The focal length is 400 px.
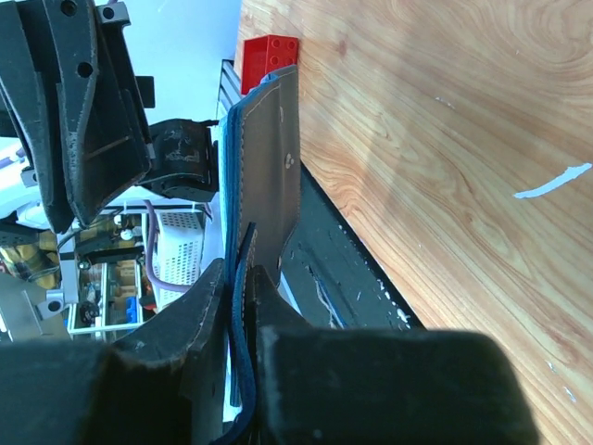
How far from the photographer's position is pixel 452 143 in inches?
8.92

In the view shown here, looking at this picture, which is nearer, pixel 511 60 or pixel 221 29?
pixel 511 60

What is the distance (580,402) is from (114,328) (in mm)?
4481

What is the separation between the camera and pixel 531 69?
18.4cm

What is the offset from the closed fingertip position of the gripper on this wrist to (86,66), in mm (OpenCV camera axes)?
(-83, -95, 39)

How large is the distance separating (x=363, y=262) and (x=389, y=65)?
14.2cm

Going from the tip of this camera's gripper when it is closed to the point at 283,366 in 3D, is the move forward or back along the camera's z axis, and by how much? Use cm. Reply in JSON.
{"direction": "back", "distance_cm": 11.5}

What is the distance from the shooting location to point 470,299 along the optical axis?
0.218m

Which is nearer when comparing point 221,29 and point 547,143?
point 547,143

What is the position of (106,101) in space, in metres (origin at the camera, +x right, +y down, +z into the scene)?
(-0.106, -0.067, 0.210)

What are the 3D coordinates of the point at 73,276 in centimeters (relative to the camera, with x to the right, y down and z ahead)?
(-48.0, 11.7, 80.8)

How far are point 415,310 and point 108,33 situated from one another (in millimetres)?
246

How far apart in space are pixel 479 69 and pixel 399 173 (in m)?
0.079

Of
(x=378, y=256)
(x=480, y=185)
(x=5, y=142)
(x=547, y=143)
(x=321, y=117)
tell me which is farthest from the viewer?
(x=5, y=142)

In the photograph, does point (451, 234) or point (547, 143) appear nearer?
point (547, 143)

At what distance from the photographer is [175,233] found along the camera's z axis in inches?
33.88

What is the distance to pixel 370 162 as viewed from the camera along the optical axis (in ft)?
0.979

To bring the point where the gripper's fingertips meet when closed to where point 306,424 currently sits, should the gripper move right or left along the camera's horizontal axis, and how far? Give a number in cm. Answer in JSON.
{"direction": "right", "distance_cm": 2.2}

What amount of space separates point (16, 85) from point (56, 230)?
0.080m

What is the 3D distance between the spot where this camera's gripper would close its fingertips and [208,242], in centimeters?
74.6

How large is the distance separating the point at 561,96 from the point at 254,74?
0.348m

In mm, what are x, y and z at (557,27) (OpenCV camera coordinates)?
(106, -80, 173)

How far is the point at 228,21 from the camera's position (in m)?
0.660

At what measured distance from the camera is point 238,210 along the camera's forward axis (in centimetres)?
11.4

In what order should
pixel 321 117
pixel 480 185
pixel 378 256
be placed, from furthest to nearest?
pixel 321 117 > pixel 378 256 > pixel 480 185

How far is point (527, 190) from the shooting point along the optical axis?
187 mm

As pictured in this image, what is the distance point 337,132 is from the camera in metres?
0.341
